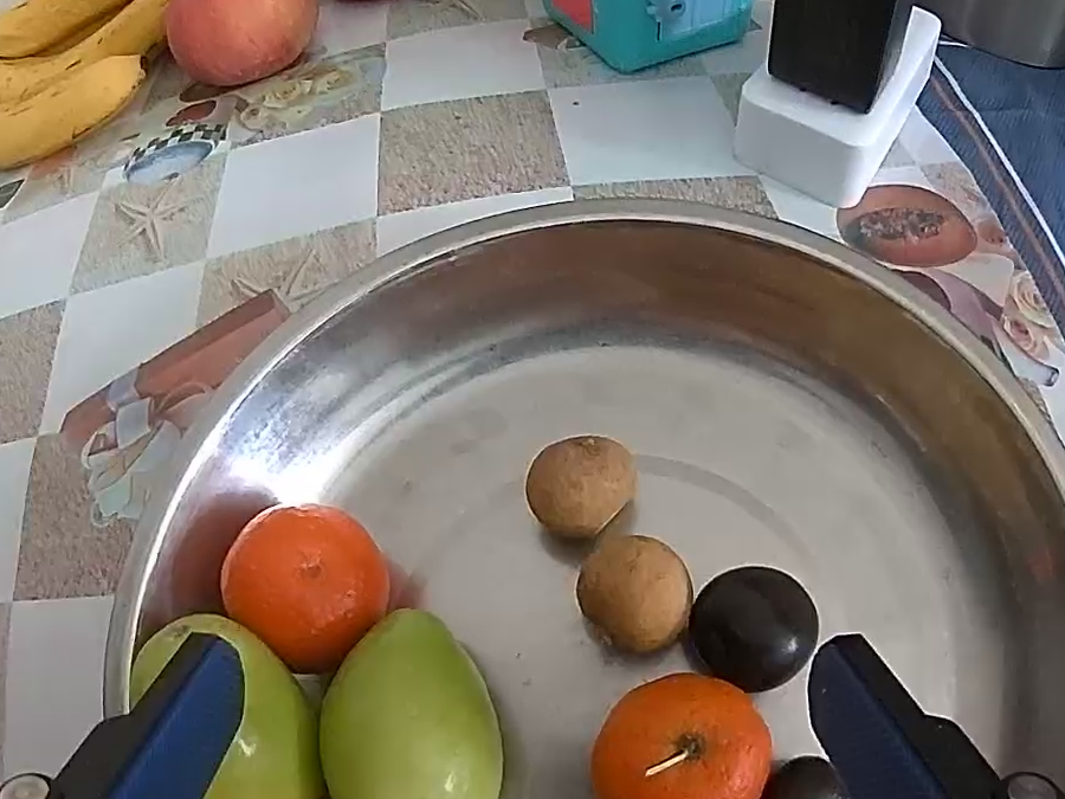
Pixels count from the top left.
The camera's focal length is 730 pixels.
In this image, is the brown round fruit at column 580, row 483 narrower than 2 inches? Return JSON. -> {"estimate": true}
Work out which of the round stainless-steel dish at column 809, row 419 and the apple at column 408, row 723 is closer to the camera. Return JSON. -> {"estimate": "apple"}
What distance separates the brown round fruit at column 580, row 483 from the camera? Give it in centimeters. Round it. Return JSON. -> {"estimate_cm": 16}
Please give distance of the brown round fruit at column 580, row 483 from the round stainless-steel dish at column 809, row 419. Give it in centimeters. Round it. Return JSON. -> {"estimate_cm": 7}
